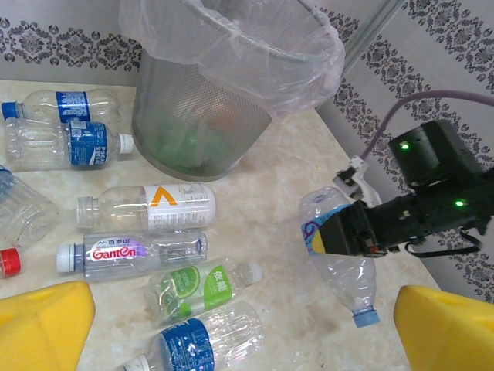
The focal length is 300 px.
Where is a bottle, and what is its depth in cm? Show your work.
Pixel: (106, 255)
Edge pixels: (57, 258), (206, 250)
Span in the image = √((206 − 57)² + (258 − 250)²) = 149 px
True span ≈ 17.9 cm
Distance = focal length × true span ÷ span in the image = 300 × 17.9 ÷ 149 = 36.0 cm
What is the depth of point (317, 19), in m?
0.460
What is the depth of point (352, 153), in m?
0.835
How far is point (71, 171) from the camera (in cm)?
44.8
